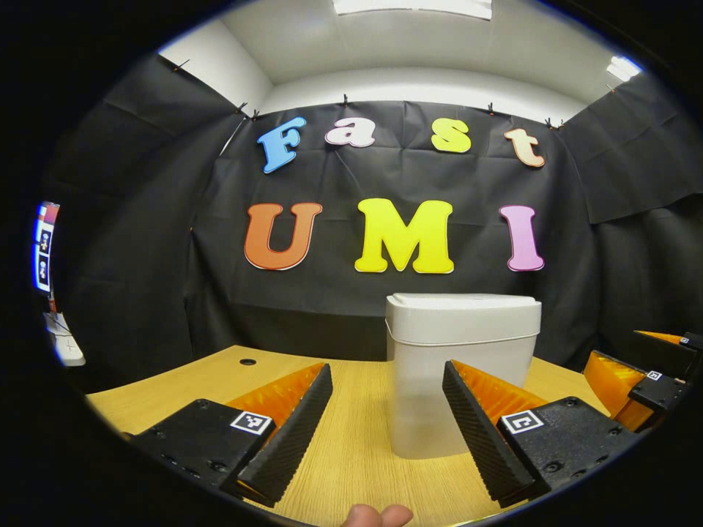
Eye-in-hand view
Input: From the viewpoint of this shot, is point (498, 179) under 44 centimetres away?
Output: No.
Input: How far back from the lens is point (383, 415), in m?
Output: Point (383, 415) sits 0.401 metres from the camera.
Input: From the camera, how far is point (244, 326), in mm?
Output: Point (244, 326) is at a depth of 777 millimetres.
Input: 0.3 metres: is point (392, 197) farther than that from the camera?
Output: Yes.
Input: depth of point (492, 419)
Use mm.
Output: The estimated depth of point (492, 419) from the camera is 64 millimetres.
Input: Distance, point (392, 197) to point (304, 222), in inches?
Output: The segment joining point (392, 197) and point (304, 222) has a length of 12.7 inches.
